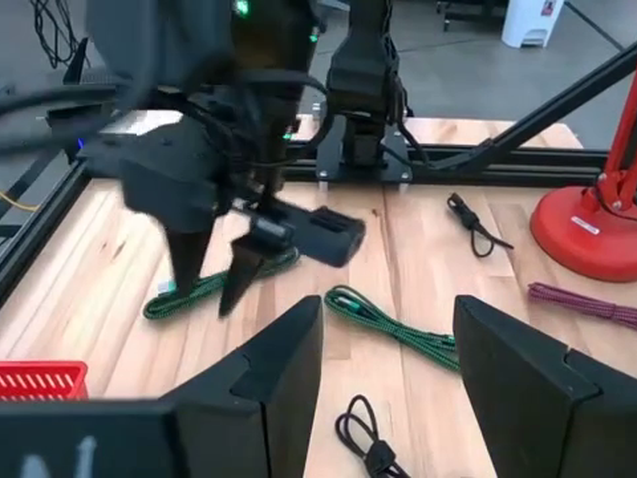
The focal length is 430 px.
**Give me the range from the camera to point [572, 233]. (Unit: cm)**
~47 cm

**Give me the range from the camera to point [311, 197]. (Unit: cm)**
~56 cm

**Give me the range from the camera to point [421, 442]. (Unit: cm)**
~34 cm

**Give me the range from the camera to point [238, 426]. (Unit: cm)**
~5 cm

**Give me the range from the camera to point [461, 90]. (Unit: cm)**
~278 cm

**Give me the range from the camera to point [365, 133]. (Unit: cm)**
~54 cm

